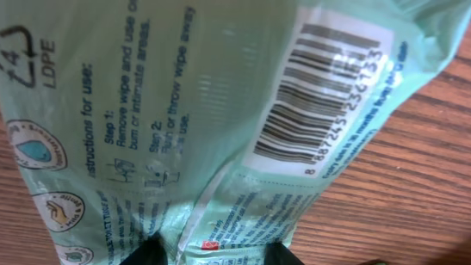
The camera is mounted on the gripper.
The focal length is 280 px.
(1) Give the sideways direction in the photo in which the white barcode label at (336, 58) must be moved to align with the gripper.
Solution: left
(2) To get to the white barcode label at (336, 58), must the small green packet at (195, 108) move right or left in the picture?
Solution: right
